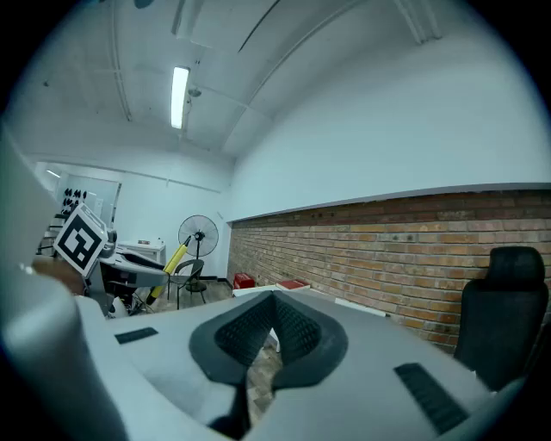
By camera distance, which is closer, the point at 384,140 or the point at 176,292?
the point at 384,140

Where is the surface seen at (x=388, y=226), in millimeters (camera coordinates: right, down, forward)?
(669, 30, 629)

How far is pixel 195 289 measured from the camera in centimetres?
185.9

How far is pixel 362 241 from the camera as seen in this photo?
750 mm

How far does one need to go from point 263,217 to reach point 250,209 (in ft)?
0.770

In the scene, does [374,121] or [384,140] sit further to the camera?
[374,121]

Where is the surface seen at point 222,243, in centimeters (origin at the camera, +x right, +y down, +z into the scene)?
(-118.9, 48.0, 276.3)

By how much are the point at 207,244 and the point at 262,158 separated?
1803 mm

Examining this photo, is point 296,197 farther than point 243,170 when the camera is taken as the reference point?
No

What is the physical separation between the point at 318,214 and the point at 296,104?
1.482 metres

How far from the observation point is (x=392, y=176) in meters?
0.529

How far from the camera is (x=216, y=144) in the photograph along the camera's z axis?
2.685m

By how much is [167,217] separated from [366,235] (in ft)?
10.321

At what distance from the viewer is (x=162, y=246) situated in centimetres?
191.4

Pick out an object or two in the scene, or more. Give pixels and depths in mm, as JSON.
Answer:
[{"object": "knife", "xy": [175, 257], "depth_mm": 210}]

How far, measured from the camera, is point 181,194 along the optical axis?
2376 millimetres

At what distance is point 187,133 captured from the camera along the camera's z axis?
2199 mm

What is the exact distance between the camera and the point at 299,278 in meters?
1.112
